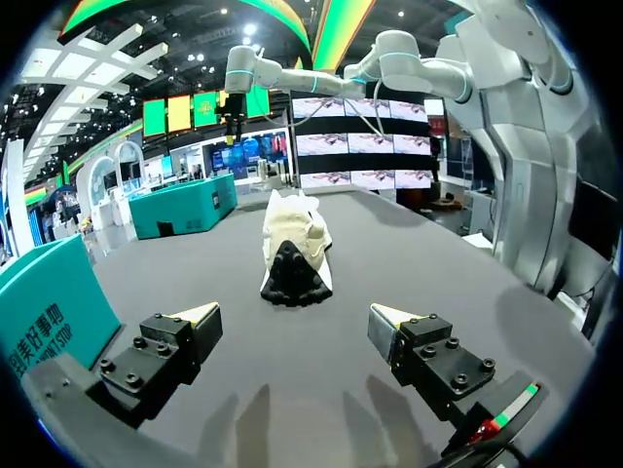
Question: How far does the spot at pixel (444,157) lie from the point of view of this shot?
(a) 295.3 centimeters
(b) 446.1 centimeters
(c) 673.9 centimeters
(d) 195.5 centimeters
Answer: b

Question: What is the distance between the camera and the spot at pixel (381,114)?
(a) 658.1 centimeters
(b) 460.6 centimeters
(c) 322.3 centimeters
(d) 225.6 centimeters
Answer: d

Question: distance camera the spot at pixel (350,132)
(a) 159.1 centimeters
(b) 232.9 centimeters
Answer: b

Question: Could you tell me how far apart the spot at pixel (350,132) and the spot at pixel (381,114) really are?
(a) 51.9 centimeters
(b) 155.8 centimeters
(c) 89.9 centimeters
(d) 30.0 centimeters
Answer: a

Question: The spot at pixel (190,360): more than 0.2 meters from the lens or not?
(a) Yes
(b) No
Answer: b

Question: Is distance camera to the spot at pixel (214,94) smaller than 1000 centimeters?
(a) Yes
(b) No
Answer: a

